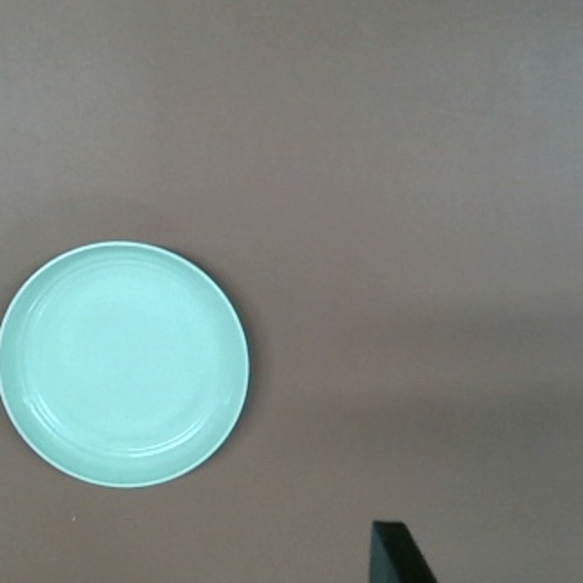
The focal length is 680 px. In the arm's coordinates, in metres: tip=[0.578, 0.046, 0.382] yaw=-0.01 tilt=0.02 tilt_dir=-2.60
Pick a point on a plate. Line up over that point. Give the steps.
Plate: pixel (123, 353)
Going straight down, the gripper lands at: (214, 306)
Gap right in the picture ≈ -0.076 m
Gap up in the picture ≈ -0.039 m
Picture right, in the arm's axes = (cos(yaw), sin(yaw)) = (cos(-0.01), sin(-0.01)) = (1.000, -0.010)
Picture up, in the arm's axes = (-sin(yaw), cos(yaw)) = (0.010, 1.000)
Move = gap right · picture right + gap up · picture up = -0.076 · (1.000, -0.010) + (-0.039) · (0.010, 1.000) = (-0.076, -0.038) m
Goal = tip + move = (0.578, 0.046) + (-0.076, -0.038) = (0.502, 0.008) m
Distance to move = √((-0.076)² + (-0.038)²) = 0.085 m
Lined up to begin with (within 0.02 m)? 0.085 ≥ 0.02, so no
